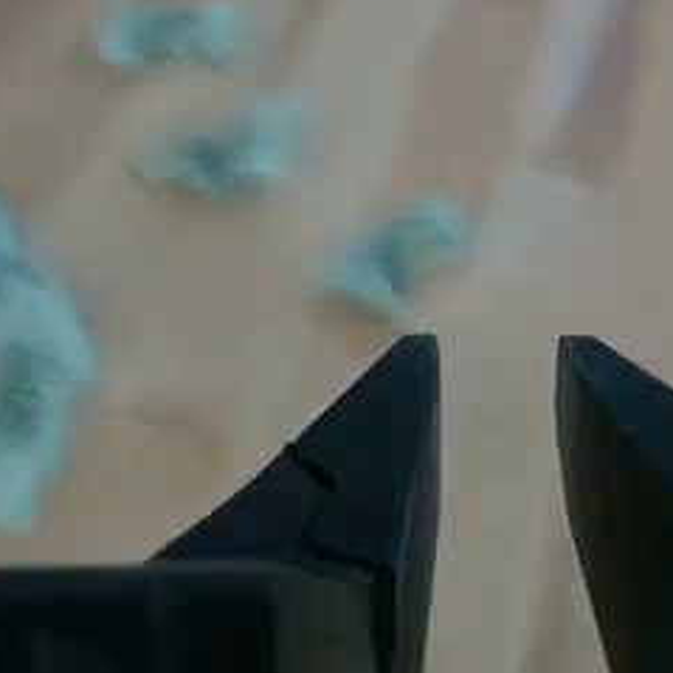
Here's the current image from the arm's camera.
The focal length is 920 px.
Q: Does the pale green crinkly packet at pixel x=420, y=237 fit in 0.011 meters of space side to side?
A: No.
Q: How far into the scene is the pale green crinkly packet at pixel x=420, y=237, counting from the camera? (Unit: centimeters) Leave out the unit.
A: 30.2
